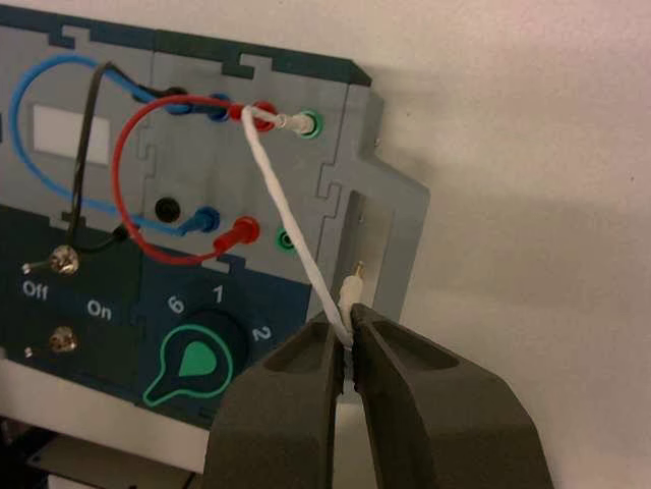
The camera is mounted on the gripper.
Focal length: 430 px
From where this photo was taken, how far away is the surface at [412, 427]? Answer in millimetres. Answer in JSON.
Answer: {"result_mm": 76}
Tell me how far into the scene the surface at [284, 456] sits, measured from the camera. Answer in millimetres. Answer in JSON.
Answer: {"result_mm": 68}
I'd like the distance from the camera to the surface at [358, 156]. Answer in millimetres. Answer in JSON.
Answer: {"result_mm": 203}
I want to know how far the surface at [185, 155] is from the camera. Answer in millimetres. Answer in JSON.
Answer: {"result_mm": 222}
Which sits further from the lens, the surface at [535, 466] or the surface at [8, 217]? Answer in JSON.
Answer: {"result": "surface at [8, 217]"}
